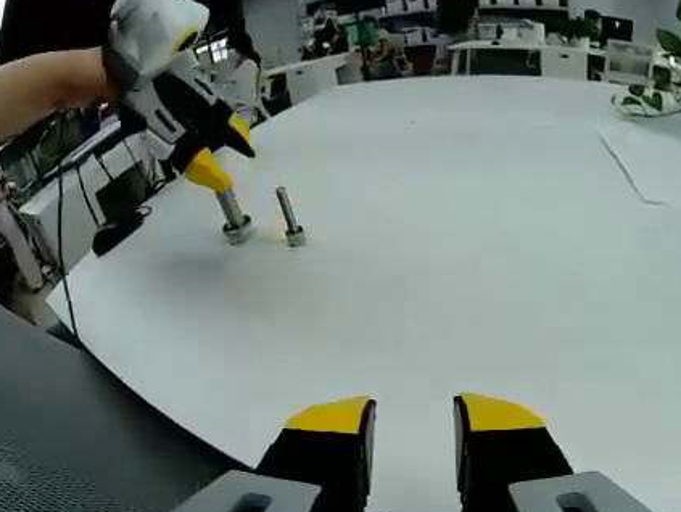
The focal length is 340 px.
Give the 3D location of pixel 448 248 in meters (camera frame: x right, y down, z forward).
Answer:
(0.092, -0.006, 0.280)

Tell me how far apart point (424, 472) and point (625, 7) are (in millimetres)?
5691

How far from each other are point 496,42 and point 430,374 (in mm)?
3296

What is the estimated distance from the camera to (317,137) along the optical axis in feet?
2.128

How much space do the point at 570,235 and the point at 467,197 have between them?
4.76 inches

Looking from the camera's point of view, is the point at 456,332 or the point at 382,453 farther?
the point at 456,332

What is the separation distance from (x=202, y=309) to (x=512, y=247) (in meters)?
0.283

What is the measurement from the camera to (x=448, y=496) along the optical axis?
0.422 feet

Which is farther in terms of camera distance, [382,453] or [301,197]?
[301,197]

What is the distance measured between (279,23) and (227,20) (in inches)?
38.54

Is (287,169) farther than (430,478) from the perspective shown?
Yes

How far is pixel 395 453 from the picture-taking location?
0.156 meters

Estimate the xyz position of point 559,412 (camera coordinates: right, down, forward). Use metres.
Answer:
(0.114, 0.087, 0.142)

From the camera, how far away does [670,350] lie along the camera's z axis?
5.30 inches

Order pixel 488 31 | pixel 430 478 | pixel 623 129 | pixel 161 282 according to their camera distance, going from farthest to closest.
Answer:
1. pixel 488 31
2. pixel 623 129
3. pixel 161 282
4. pixel 430 478

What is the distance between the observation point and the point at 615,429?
11.9 cm

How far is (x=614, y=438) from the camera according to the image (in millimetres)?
115

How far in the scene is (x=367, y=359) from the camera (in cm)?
21.2

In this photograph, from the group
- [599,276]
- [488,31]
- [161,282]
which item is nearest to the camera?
[599,276]

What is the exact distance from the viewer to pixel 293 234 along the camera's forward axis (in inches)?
13.22

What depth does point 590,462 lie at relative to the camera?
11.2 cm

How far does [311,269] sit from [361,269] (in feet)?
0.155

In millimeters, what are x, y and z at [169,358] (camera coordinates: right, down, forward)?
(-148, 85, 255)
